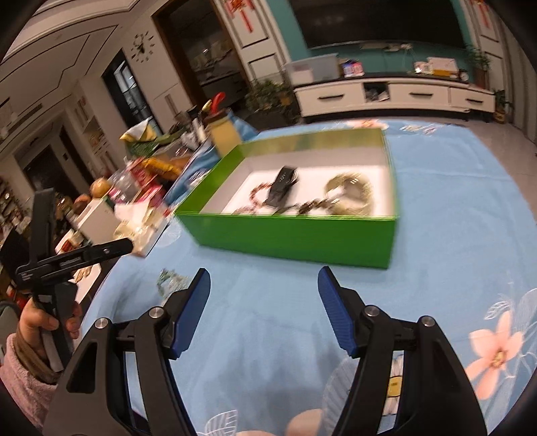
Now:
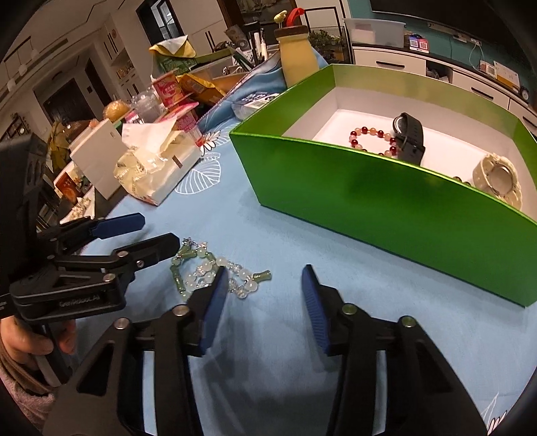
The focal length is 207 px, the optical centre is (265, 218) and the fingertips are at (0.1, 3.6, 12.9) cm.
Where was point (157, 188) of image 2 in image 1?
[144, 245]
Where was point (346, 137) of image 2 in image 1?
[248, 195]
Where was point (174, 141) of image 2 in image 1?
[150, 214]
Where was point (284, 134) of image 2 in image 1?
[202, 210]
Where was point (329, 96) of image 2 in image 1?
[241, 166]
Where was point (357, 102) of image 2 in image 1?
[265, 164]
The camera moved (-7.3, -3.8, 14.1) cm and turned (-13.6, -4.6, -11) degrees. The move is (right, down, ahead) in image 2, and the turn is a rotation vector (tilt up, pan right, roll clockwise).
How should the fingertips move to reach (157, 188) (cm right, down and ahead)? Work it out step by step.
Same point in image 1: (144, 245)
Lens distortion: too large to triangulate
Estimated depth ≈ 22.0 cm
Right of the camera ≈ -12.9 cm
Down from the camera ≈ -3.5 cm
Offset = (right, down, depth) - fingertips = (-12.9, -3.5, 22.0) - (0.1, 3.6, 12.9) = (-13.0, -7.1, 9.1) cm
Would closing now pinch that exact spot? no
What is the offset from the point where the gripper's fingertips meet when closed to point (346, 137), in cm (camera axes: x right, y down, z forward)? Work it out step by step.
Same point in image 1: (248, 195)
Lens distortion: too large to triangulate
Estimated depth ≈ 21.2 cm
Right of the camera ≈ 9.2 cm
Down from the camera ≈ -9.2 cm
Offset = (right, down, depth) - fingertips = (9.2, -9.2, 21.2) - (0.1, 3.6, 12.9) = (9.1, -12.8, 8.3) cm
Would closing now pinch that exact spot? no
